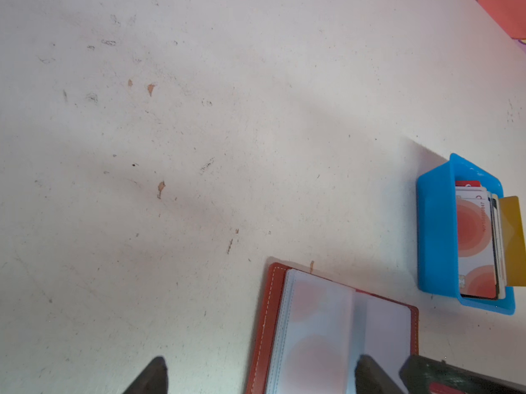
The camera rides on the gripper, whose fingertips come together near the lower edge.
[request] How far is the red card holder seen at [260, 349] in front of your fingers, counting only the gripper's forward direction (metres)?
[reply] Roughly 0.065 metres
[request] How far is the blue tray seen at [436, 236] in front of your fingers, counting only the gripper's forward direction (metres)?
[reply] Roughly 0.161 metres
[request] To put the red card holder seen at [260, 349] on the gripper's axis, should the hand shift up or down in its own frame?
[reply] Down
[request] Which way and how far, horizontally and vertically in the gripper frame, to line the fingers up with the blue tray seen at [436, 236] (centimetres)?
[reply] 16.3 centimetres to the right; 4.7 centimetres down
